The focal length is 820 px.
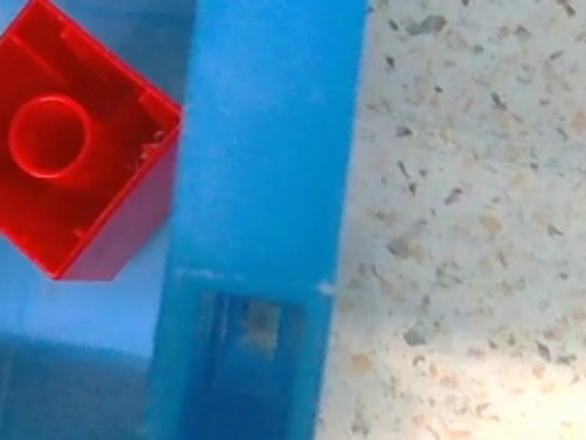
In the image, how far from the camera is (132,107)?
0.134 metres

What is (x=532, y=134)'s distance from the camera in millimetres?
165

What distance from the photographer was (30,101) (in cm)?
12.4

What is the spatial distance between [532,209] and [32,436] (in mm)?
105

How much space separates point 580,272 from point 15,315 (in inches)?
4.25

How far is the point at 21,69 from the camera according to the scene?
0.127 m

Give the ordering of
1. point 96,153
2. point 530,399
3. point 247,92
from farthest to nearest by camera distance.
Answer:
point 530,399 → point 96,153 → point 247,92

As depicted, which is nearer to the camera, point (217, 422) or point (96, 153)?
point (217, 422)

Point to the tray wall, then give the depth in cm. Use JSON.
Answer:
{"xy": [270, 121], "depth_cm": 5.5}

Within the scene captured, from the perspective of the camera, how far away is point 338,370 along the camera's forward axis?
161 millimetres

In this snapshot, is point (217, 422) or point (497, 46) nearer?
point (217, 422)

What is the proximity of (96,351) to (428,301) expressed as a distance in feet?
0.211

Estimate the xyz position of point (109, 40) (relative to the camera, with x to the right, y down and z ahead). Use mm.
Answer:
(-37, -36, 159)

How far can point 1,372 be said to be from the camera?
0.153 meters

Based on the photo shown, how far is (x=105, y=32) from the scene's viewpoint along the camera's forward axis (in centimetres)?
16.0

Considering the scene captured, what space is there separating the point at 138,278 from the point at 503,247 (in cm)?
7.0

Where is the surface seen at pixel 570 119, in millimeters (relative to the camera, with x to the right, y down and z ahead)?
(52, -19, 165)

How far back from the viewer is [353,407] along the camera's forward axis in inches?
6.34
